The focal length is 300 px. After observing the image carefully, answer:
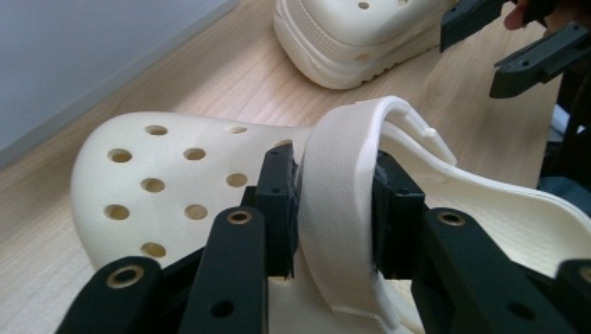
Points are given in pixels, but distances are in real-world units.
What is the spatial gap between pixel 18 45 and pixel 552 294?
0.27 meters

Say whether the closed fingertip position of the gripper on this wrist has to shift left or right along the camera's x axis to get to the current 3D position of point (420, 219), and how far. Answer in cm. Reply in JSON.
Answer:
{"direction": "right", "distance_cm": 2.2}

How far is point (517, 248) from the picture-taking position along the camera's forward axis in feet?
0.51

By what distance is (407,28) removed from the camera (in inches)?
9.29

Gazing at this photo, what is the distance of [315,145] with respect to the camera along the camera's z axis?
9.9 cm

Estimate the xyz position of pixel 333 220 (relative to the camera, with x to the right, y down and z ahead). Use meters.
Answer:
(0.011, 0.016, 0.089)

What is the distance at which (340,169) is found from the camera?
0.09 m

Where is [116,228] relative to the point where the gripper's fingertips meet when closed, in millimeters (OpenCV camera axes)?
(-86, 24, 17)

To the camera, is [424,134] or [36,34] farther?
[36,34]

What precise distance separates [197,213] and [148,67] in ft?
0.43

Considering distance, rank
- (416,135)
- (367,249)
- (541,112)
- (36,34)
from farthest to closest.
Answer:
(541,112)
(36,34)
(416,135)
(367,249)

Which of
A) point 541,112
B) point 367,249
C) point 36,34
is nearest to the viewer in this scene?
point 367,249

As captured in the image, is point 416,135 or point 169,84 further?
point 169,84

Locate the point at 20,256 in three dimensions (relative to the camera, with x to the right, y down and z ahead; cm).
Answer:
(-13.9, 4.5, 15.2)

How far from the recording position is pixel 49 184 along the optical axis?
168 mm

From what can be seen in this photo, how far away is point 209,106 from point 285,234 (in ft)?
0.53

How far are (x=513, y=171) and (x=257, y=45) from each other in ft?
0.86

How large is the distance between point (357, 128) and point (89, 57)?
0.631ft

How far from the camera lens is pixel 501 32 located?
37.8 cm

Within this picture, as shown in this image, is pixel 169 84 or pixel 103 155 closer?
pixel 103 155

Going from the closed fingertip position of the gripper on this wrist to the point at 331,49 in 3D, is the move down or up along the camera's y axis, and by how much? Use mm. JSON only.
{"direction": "up", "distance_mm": 86}

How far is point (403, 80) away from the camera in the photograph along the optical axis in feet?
0.94

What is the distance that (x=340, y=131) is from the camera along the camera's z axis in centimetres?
9.7

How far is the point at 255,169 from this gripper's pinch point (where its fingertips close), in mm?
53

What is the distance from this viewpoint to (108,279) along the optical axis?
5.7cm

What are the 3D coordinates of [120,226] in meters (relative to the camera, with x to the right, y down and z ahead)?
(-0.075, 0.025, 0.129)

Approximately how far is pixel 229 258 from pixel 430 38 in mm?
302
